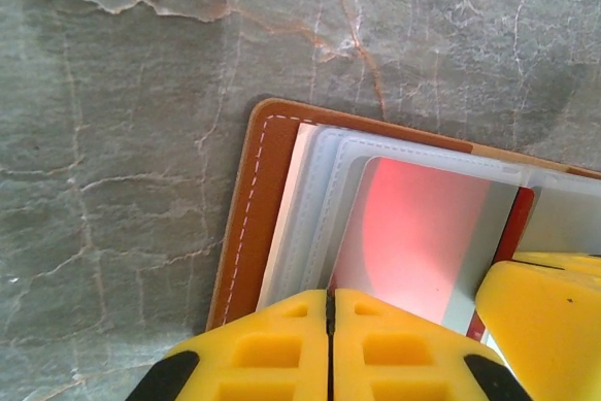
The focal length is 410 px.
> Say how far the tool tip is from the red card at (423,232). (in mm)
30 mm.
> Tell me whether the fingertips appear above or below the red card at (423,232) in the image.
Below.
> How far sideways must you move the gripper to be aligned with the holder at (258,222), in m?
0.016 m to the left.
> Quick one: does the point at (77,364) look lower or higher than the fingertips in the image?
Lower.
